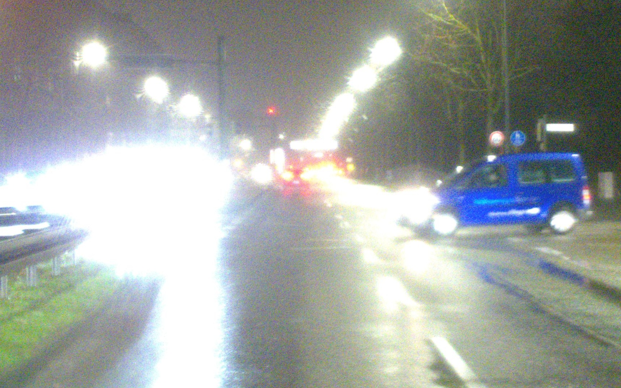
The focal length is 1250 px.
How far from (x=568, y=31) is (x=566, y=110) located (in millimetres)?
13241

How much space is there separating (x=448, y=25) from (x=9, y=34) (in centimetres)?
2192

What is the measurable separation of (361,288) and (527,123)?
37.6 metres

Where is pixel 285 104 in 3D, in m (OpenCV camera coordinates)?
(-0.83, -2.97, 42.18)

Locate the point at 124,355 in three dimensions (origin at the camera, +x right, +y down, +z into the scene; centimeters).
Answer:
(-156, 135, 1054)

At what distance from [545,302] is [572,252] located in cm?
794

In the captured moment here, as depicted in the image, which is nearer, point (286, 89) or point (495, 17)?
point (286, 89)

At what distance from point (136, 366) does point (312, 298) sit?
16.3 feet

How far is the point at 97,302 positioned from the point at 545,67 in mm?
45055

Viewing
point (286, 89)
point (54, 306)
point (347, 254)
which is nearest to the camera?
point (54, 306)

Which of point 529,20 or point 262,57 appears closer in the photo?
point 262,57

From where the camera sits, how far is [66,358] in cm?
990

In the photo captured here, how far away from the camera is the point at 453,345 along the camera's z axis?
11104mm

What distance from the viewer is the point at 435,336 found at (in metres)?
11.6

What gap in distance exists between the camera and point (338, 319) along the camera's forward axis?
516 inches

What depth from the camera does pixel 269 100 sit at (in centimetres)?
4224

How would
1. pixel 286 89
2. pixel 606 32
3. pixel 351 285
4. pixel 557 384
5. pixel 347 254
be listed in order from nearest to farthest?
pixel 557 384 < pixel 351 285 < pixel 347 254 < pixel 286 89 < pixel 606 32

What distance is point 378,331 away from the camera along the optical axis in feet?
39.7

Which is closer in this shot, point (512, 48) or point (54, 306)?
point (54, 306)

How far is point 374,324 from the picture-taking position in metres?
12.7

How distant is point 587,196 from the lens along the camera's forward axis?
27.4m

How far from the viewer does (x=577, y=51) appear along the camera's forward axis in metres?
55.0

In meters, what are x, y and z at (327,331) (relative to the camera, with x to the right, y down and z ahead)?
(0.17, 1.33, 12.19)
